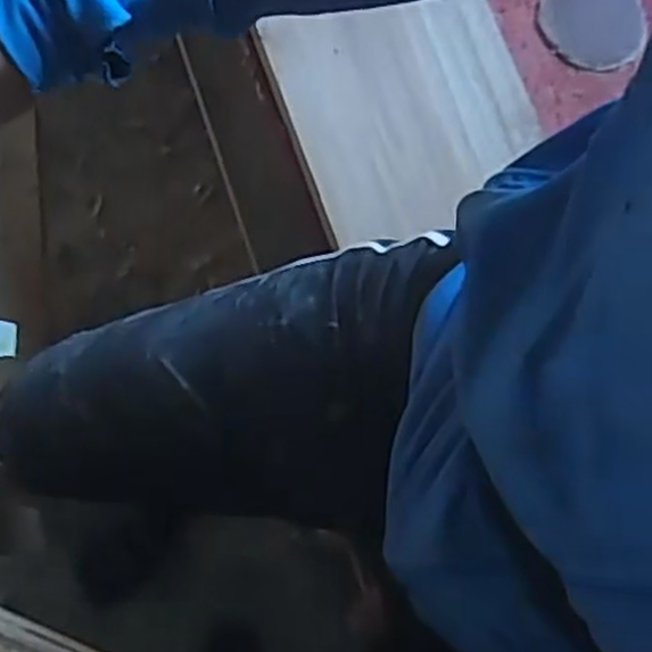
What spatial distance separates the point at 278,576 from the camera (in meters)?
1.203

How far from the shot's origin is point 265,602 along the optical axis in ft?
3.895

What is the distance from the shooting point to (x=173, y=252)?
1.392 metres

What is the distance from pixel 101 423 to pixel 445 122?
0.355m

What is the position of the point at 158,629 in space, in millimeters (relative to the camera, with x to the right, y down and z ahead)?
(-223, 397, 1148)

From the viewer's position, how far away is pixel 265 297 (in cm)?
58.7

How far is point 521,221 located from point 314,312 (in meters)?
0.193

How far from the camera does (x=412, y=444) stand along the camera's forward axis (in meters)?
0.486

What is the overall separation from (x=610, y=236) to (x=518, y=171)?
0.133 metres

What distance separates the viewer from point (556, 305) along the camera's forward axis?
362mm

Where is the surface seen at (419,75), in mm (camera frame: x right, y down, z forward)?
(72, -202, 714)

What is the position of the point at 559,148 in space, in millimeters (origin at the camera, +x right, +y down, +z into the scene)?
(109, -86, 435)

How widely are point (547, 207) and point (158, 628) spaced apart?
3.080 ft

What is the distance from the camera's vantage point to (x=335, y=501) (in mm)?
567

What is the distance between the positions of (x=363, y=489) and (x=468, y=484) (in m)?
0.114

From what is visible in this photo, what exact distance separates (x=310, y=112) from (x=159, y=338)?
0.753 feet

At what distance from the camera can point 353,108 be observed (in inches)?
27.64

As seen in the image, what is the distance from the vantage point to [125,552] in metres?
1.178
